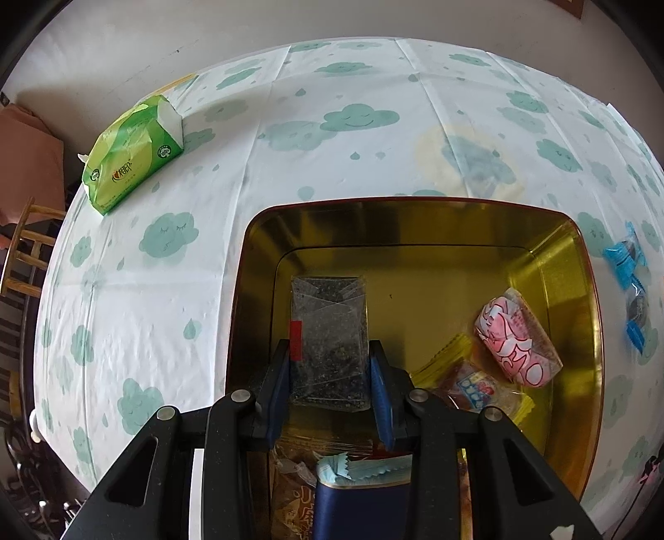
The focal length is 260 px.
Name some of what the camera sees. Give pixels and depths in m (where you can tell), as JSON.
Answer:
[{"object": "tin", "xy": [415, 216], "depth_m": 0.114}, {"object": "clear packet", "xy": [329, 340]}]

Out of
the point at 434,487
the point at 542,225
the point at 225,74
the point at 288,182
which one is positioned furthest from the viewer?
the point at 225,74

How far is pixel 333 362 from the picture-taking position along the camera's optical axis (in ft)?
0.345

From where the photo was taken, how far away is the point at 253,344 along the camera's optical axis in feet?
0.378

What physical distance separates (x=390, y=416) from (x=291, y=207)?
0.297 feet

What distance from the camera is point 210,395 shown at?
0.453 feet

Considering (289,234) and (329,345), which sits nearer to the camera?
(329,345)

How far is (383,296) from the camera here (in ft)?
0.469

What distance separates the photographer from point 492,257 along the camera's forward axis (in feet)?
0.455

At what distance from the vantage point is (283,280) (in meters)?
0.150

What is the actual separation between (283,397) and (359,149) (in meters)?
0.177

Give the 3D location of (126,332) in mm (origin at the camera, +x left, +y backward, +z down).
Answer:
(171, -161, 42)

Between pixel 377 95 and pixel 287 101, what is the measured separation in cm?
9.2

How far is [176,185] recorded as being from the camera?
0.201 m

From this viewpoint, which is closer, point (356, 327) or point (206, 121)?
point (356, 327)

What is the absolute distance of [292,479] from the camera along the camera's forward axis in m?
0.099

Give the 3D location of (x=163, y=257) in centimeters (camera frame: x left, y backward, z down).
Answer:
(13.6, -17.6, -2.0)

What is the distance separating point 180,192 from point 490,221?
9.50 inches
